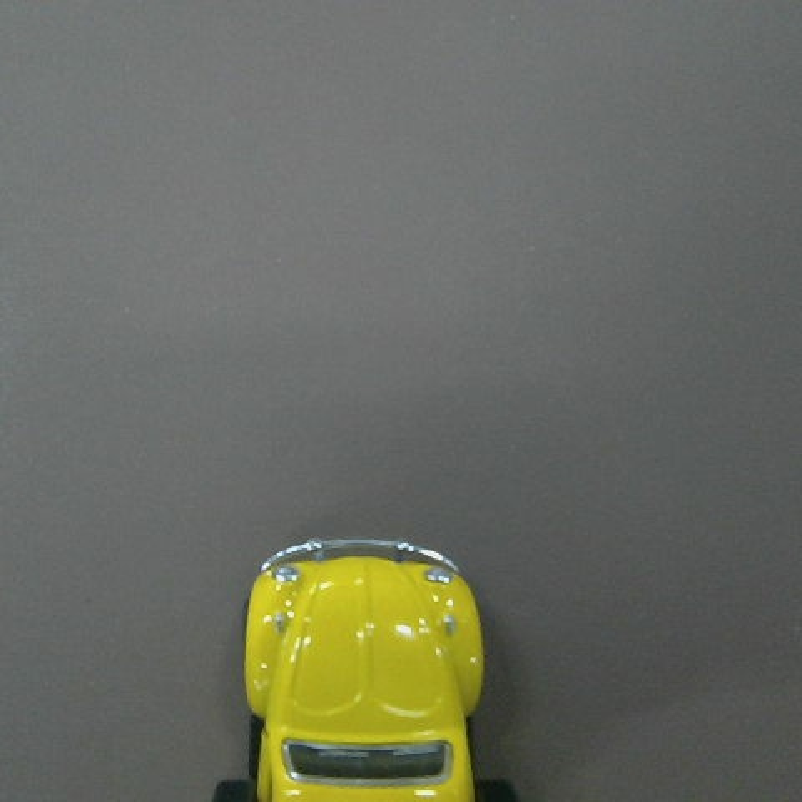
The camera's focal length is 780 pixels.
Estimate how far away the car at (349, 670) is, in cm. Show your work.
Actual size ≈ 4.4 cm
Edge pixels: (244, 670), (483, 670)
Size in pixels = 483 − 244 = 239 px
Depth = focal length × actual size ÷ size in pixels = 780 × 4.4 ÷ 239 = 14.4 cm
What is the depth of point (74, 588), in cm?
17.6
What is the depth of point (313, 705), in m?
0.130
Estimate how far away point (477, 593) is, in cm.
17.6
